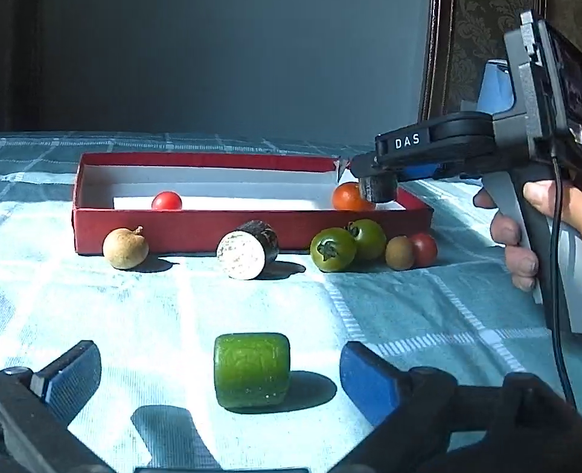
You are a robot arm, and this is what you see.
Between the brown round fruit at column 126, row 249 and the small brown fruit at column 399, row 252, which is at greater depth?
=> the small brown fruit
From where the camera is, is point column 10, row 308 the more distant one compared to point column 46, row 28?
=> no
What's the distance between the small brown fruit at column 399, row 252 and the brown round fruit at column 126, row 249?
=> about 8.0 inches
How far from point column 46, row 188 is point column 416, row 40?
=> about 47.7 inches
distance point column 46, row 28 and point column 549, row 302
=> about 61.1 inches
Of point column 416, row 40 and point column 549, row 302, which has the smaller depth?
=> point column 549, row 302
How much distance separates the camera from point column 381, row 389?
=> about 4.4 inches
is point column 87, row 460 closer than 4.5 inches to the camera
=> yes
